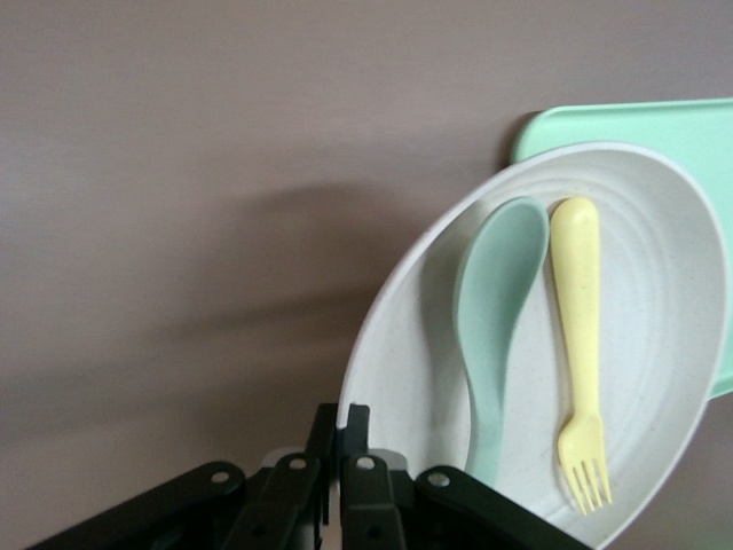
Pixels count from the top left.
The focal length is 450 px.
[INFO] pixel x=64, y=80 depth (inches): 8
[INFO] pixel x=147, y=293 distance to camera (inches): 9
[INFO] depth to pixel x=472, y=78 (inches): 11
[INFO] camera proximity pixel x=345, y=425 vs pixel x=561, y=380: pixel x=345, y=425
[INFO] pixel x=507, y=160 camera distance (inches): 12
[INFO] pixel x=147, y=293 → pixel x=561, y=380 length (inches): 8
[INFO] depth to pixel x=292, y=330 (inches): 10
